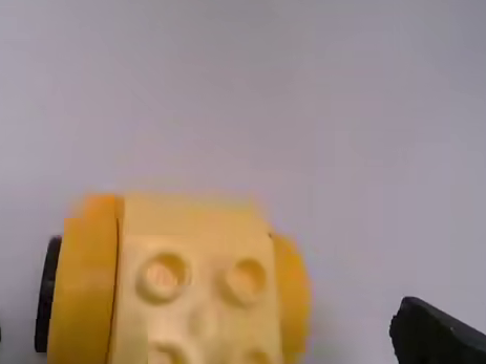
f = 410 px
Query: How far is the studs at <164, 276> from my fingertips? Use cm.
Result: 2.3
